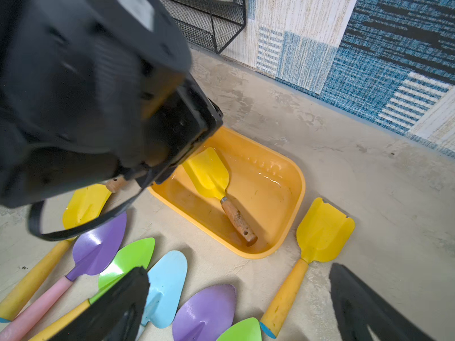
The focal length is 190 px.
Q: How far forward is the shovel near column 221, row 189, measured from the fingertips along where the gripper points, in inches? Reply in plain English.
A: The along-axis distance from the fingertips to the shovel near column 221, row 189 works out to 9.5 in.
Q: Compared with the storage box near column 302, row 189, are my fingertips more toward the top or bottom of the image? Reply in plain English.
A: The fingertips are nearer the bottom of the image than the storage box near column 302, row 189.
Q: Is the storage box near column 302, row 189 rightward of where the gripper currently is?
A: yes
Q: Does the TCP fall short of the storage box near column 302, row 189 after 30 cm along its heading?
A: no
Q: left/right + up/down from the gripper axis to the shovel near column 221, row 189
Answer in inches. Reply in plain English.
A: To center the shovel near column 221, row 189 on the tool axis, the gripper moves 1.2 in to the left and 4.1 in down.
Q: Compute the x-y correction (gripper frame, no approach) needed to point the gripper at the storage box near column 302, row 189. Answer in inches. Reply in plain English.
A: The alignment correction needed for the storage box near column 302, row 189 in gripper coordinates is 4.1 in to the right and 3.0 in down.
